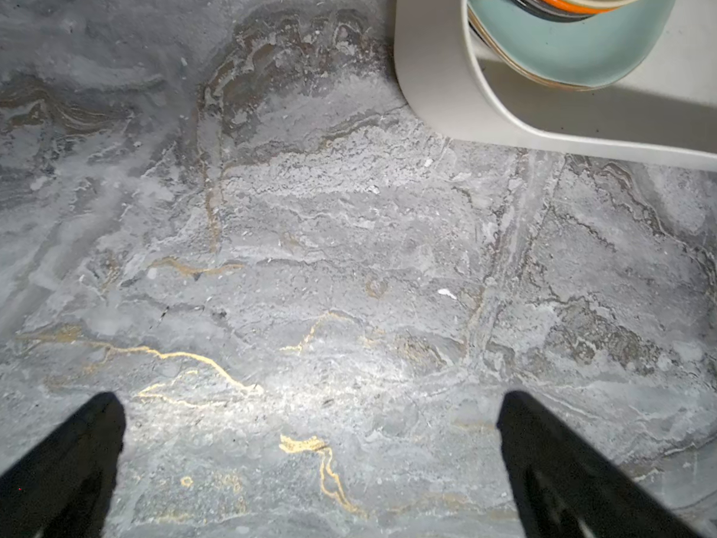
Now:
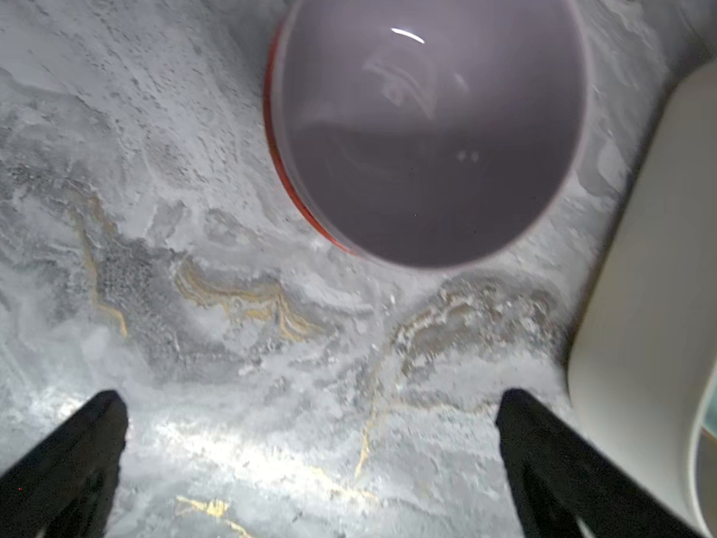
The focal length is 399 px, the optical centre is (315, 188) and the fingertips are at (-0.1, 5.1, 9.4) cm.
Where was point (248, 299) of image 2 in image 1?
[8, 106]
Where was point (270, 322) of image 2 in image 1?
[47, 124]
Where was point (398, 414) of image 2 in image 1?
[237, 177]
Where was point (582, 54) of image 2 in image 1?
out of view
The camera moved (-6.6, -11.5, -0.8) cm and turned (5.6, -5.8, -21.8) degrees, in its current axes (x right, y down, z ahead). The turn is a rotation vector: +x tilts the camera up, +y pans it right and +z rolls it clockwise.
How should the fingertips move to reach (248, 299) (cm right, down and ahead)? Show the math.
Same point in image 1: (8, 106)
Lens distortion: small
Without the rotation = (8, 106) rotated by (-5.6, 5.8, 21.8) degrees = (113, 58)
Shift in y = 58 - 299 = -241 px
Pixels from centre = 58 - 188 = -130 px
Depth = (focal length × move down - pixels from centre × move ahead) / shift = (399 × (-11.5) - (-130) × (-0.8)) / (-241) = (-4588.5 - 104) / (-241) = -4692.5 / (-241) = 19.5 cm
Right of the camera ≈ -3.3 cm
Down from the camera ≈ 5.1 cm
Offset = (right, down, depth) - fingertips = (-3.3, 5.1, 19.5) - (-0.1, 5.1, 9.4) = (-3.2, 0.0, 10.1) cm
Between the fingers? no
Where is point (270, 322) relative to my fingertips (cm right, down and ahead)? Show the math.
Same point in image 1: (47, 124)
Lens distortion: small
Without the rotation = (47, 124) rotated by (-5.6, 5.8, 21.8) degrees = (138, 85)
Shift in y = 85 - 322 = -237 px
Pixels from centre = 85 - 188 = -103 px
Depth = (focal length × move down - pixels from centre × move ahead) / shift = (399 × (-11.5) - (-103) × (-0.8)) / (-237) = (-4588.5 - 82.4) / (-237) = -4670.9 / (-237) = 19.7 cm
Right of the camera ≈ -2.2 cm
Down from the camera ≈ 6.2 cm
Offset = (right, down, depth) - fingertips = (-2.2, 6.2, 19.7) - (-0.1, 5.1, 9.4) = (-2.1, 1.1, 10.3) cm
Between the fingers? no
